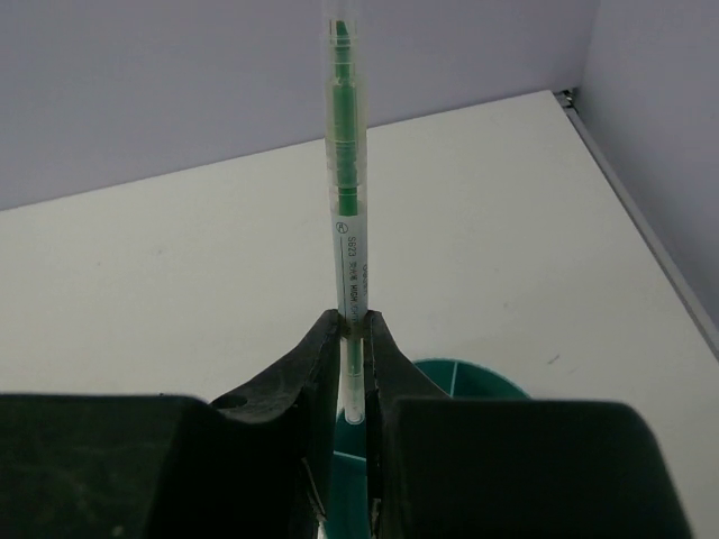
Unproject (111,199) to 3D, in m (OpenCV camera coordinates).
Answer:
(-0.360, -0.094, 0.610)

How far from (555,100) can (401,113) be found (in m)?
0.199

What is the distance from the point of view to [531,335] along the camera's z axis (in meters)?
0.392

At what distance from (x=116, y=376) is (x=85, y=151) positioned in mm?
321

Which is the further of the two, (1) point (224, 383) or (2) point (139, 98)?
(2) point (139, 98)

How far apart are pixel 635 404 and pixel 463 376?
158 mm

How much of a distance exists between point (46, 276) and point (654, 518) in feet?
2.194

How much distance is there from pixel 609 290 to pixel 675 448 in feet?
0.455

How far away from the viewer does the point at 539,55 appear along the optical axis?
0.547m

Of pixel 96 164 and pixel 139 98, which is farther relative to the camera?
pixel 96 164

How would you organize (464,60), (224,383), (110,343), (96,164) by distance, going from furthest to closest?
(96,164) > (464,60) > (110,343) > (224,383)

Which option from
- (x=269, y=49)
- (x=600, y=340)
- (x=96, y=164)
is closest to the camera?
(x=600, y=340)

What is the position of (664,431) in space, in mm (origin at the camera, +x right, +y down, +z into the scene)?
(223, 125, 329)

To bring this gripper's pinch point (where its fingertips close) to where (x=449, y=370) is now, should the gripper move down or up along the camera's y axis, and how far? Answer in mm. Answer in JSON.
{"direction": "down", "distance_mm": 51}

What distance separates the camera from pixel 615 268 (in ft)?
1.361

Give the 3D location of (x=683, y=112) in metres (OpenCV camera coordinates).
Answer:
(0.292, -0.143, 0.405)

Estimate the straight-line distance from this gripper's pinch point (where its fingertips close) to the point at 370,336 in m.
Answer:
0.033

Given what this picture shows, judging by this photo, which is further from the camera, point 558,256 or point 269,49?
point 269,49

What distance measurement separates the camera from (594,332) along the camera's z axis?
0.383 meters

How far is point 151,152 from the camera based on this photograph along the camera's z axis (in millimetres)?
592

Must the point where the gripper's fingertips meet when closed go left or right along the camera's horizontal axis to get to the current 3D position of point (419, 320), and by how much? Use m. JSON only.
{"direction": "right", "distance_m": 0.054}

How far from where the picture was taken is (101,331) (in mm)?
480

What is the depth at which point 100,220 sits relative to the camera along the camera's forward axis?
23.19 inches

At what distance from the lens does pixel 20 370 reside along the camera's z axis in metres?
0.470

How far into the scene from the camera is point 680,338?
1.205ft

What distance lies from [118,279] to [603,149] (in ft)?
2.015

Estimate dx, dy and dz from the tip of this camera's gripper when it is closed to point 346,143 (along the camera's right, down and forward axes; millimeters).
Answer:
(0, -51, -36)
